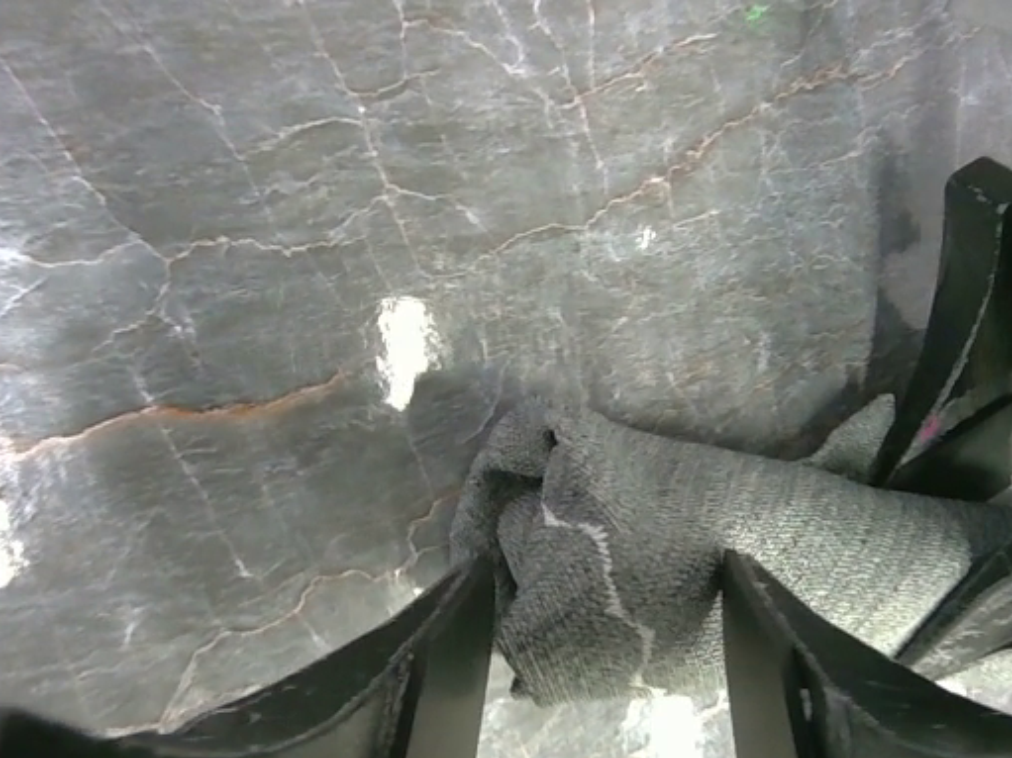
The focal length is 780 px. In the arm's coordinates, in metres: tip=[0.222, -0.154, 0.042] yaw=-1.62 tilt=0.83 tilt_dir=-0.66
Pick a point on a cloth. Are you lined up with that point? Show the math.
Cloth: pixel (607, 523)
Going straight down, the gripper lands at: (606, 575)
Error right in the picture ≈ 0.002 m
Error up in the picture ≈ 0.009 m
Picture right, in the arm's axes = (cos(yaw), sin(yaw)) = (cos(-1.62), sin(-1.62)) = (-0.049, -0.999)
Picture up, in the arm's axes = (-sin(yaw), cos(yaw)) = (0.999, -0.049)
Move = error right × picture right + error up × picture up = 0.002 × (-0.049, -0.999) + 0.009 × (0.999, -0.049) = (0.009, -0.002) m
Goal = tip + move = (0.222, -0.154) + (0.009, -0.002) = (0.231, -0.156) m
Distance to move = √(0.009² + (-0.002)²) = 0.009 m
Lined up (within 0.02 m)? 0.009 < 0.02, so yes
